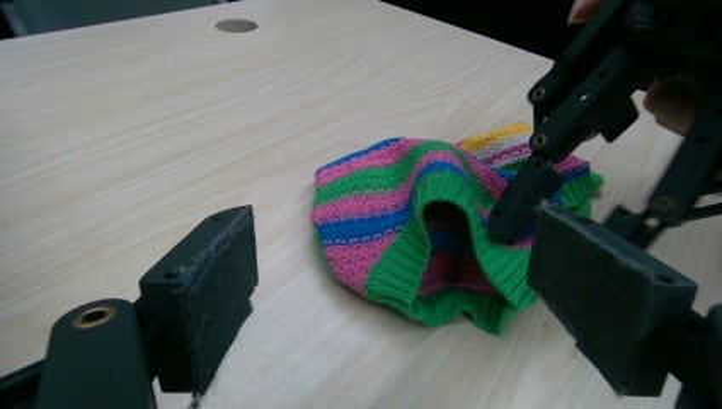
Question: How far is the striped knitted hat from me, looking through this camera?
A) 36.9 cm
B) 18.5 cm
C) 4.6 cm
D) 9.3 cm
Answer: B) 18.5 cm

